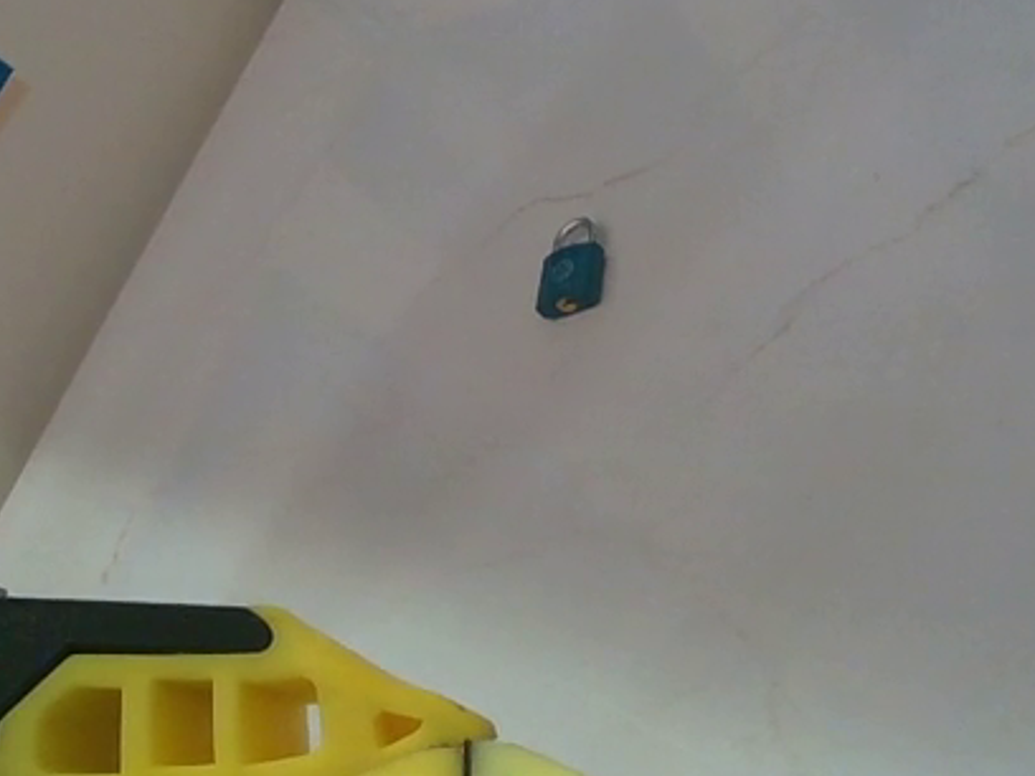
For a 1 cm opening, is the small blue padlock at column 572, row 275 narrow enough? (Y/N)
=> N.
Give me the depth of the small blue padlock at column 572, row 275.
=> 37.0 cm.
